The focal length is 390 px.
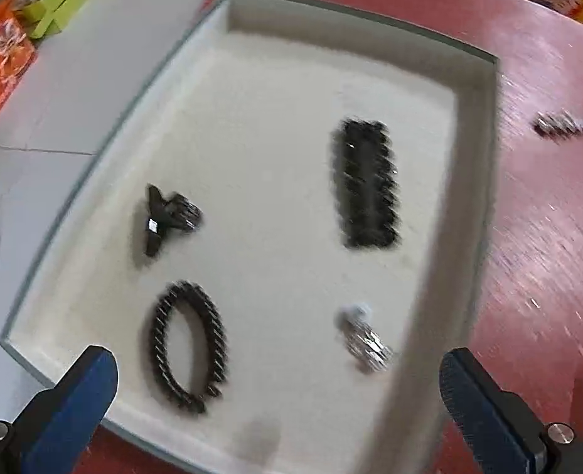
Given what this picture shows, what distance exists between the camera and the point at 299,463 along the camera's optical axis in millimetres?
162

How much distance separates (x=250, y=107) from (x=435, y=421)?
211 millimetres

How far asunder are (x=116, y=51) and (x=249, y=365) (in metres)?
1.25

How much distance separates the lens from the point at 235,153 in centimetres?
22.7

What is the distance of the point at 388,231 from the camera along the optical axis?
0.20 m

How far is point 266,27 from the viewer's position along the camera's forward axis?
270 mm

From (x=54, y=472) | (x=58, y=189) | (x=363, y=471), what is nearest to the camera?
(x=54, y=472)

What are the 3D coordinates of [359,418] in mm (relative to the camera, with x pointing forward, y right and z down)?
(171, 34, 87)

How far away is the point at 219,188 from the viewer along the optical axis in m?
0.22

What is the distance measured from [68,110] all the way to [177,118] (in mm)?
998

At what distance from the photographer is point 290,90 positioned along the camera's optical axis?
0.25m

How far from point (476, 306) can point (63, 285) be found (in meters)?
0.21

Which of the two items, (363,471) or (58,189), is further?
(58,189)

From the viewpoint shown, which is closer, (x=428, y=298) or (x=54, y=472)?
(x=54, y=472)

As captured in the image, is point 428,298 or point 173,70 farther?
point 173,70

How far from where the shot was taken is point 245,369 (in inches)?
7.09

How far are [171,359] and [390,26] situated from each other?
0.26m

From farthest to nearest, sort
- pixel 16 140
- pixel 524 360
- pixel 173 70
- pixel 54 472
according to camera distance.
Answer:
1. pixel 16 140
2. pixel 173 70
3. pixel 524 360
4. pixel 54 472

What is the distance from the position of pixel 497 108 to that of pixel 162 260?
8.59 inches

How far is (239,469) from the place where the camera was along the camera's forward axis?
0.16 m

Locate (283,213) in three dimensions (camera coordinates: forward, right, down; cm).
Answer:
(21.1, -0.4, -1.3)

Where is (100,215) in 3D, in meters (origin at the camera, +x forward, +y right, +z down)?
(0.206, -0.111, -0.013)

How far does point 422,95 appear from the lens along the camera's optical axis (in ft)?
0.81
